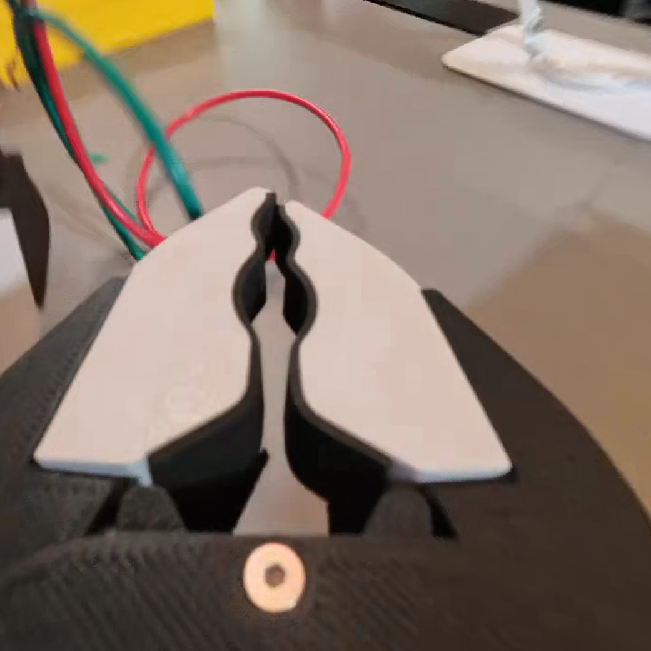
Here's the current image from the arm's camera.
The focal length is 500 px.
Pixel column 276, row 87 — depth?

Depth: 0.445 metres.

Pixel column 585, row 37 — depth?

Depth: 0.553 metres.

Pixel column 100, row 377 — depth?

Depth: 0.076 metres.

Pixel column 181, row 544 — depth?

Depth: 0.057 metres.

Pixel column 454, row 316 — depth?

Depth: 0.094 metres.

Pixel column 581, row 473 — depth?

Depth: 0.073 metres.

